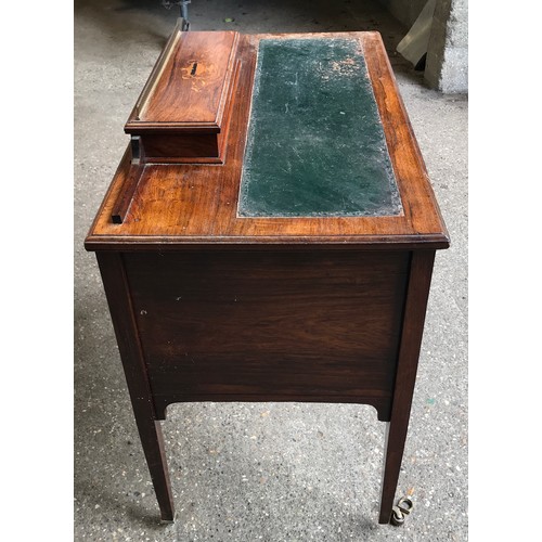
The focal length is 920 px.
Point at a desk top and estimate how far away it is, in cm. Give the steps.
Location: (278, 151)
Opposite edges: (121, 160), (414, 141)
Size in the image = √((414 - 121)² + (160 - 141)²) = 294 px
Real size ≈ 54.0 cm
Depth = focal length · real size / size in the image = 920 · 54.0 / 294 = 169.0 cm
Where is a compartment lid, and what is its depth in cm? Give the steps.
Location: (188, 86)
Opposite edges: (143, 133), (232, 31)
Size in the image = √((232 - 143)² + (133 - 31)²) = 135 px
Real size ≈ 26.7 cm
Depth = focal length · real size / size in the image = 920 · 26.7 / 135 = 182.0 cm
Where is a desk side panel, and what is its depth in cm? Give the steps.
Location: (269, 324)
Opposite edges: (137, 320), (399, 328)
Size in the image = √((399 - 137)² + (328 - 320)²) = 262 px
Real size ≈ 47.2 cm
Depth = focal length · real size / size in the image = 920 · 47.2 / 262 = 165.7 cm
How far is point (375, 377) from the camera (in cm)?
171.3
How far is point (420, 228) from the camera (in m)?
1.52
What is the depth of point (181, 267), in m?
1.58
